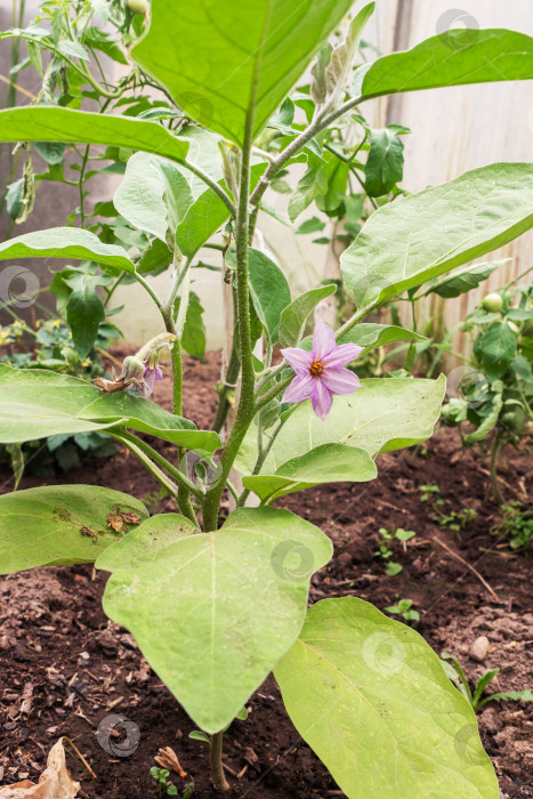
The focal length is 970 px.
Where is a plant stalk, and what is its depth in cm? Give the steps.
Position in the image: (217, 763)
Opposite edges: (215, 733), (220, 790)
Size in pixels = √((220 - 215)² + (790 - 733)²) = 57 px
Real size ≈ 4.3 cm
Depth = focal length × real size / size in pixels = 970 × 4.3 / 57 = 73.2 cm
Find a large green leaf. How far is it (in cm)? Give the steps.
Position in the image: (218, 604)
Opposite edges: (154, 668), (303, 519)
Size in pixels = √((303 - 154)² + (668 - 519)²) = 211 px
Real size ≈ 11.9 cm
Depth = focal length × real size / size in pixels = 970 × 11.9 / 211 = 54.7 cm
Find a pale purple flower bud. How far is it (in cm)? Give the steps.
Position in the image: (322, 370)
Opposite edges: (313, 409), (333, 332)
Size in pixels = √((333 - 313)² + (409 - 332)²) = 80 px
Real size ≈ 5.2 cm
Depth = focal length × real size / size in pixels = 970 × 5.2 / 80 = 63.0 cm
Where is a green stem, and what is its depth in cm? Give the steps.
Position in the image: (244, 332)
Opposite edges: (210, 531), (255, 82)
Size in pixels = √((255 - 210)² + (531 - 82)²) = 451 px
Real size ≈ 29.6 cm
Depth = focal length × real size / size in pixels = 970 × 29.6 / 451 = 63.7 cm
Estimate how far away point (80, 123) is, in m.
0.549
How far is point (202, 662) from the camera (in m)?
0.524
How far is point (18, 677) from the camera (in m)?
0.862
